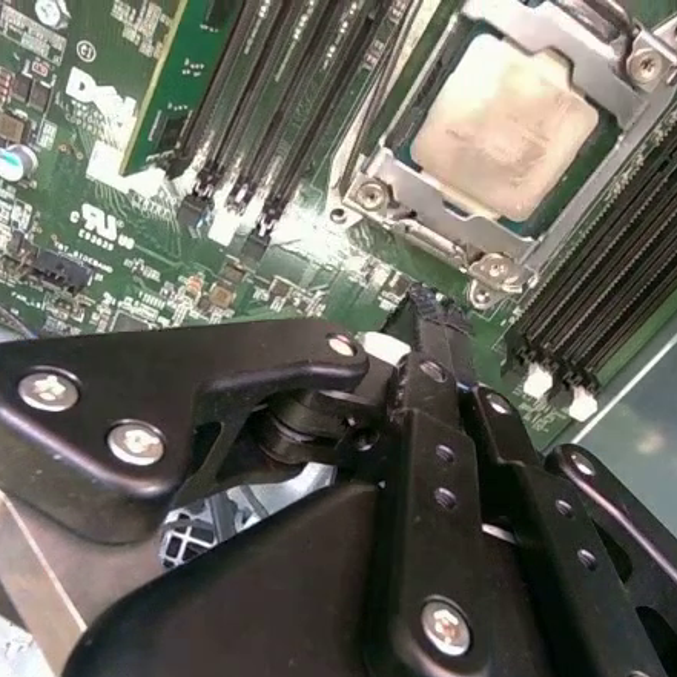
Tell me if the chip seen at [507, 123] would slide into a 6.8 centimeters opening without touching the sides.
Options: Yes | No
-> Yes
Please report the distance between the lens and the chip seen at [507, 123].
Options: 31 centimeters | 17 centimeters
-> 17 centimeters
